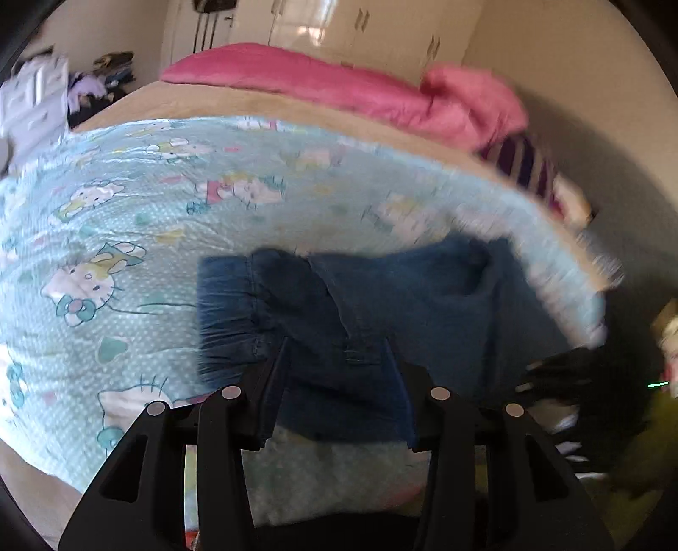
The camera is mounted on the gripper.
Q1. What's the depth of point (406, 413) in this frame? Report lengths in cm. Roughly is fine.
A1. Depth: 7 cm.

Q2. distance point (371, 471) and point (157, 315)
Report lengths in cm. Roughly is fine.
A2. It comes to 20 cm.

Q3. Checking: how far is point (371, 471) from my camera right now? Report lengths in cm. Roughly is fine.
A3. Estimated at 14 cm.

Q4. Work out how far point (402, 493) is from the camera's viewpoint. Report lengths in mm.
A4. Somewhere near 140 mm.

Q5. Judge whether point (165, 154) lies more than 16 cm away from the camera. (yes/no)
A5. yes

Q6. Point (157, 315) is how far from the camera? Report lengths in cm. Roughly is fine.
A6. 17 cm.

